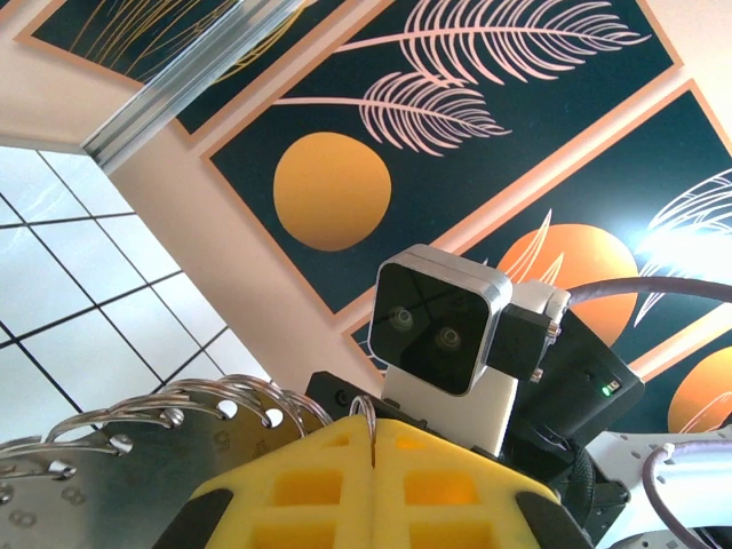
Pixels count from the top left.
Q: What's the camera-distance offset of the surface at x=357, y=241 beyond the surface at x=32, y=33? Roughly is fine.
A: Around 28 cm.
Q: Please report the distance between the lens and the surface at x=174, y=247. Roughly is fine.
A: Around 71 cm.
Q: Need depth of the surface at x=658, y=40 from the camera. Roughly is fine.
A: Around 62 cm.
